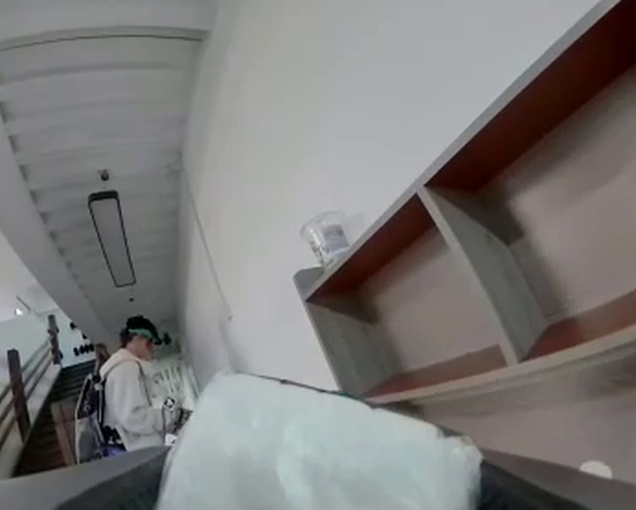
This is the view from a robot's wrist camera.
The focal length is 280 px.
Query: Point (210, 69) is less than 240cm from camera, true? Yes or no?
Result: yes
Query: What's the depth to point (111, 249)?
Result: The camera is 187.8cm from point (111, 249).
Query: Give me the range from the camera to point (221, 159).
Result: About 122.3cm from the camera.
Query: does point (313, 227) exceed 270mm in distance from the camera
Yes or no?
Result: yes
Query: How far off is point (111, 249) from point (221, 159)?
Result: ~137.4cm
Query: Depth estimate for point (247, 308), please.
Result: 121.6cm from the camera.
